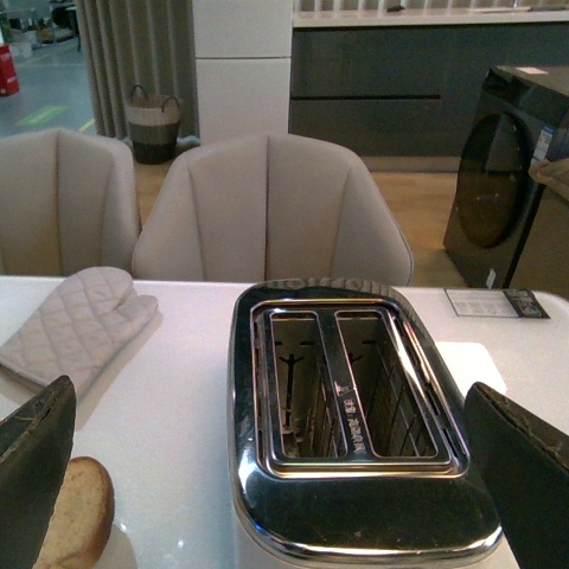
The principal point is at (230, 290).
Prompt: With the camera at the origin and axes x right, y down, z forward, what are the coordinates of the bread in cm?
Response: [-11.5, 18.5, 35.6]

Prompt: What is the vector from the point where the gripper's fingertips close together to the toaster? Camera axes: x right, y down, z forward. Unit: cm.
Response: [6.1, 8.0, 16.0]

